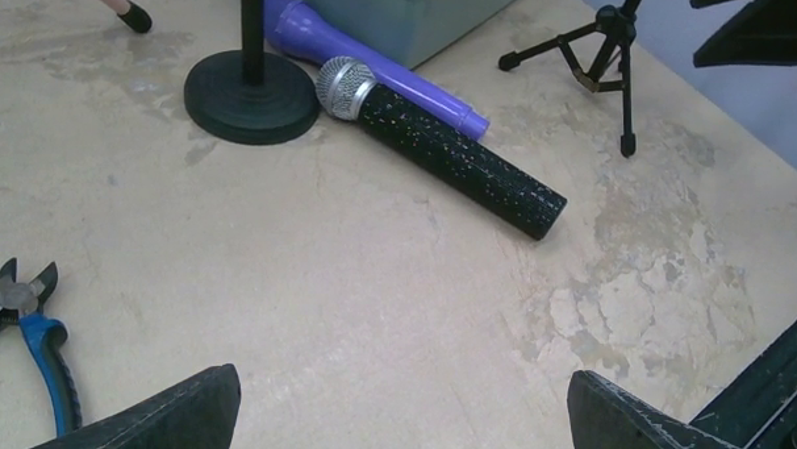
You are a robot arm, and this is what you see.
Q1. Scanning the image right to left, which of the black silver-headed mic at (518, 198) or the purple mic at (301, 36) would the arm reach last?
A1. The purple mic.

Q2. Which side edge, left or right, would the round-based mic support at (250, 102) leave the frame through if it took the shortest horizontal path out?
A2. Left.

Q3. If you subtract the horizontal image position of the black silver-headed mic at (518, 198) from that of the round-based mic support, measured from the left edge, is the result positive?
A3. No.

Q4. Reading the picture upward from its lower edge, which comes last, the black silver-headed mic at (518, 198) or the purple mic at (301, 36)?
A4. The purple mic.

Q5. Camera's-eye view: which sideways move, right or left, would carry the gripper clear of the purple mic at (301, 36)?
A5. Right.

